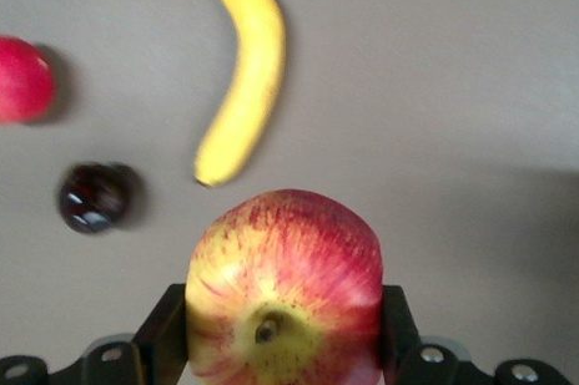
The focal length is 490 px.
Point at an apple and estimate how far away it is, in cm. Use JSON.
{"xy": [283, 282], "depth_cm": 13.7}
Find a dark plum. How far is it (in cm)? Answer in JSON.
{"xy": [95, 192], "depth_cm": 39.8}
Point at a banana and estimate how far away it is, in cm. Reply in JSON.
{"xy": [233, 132], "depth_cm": 39.9}
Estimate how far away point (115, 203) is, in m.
0.404
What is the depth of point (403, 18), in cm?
42.2
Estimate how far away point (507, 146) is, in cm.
42.7
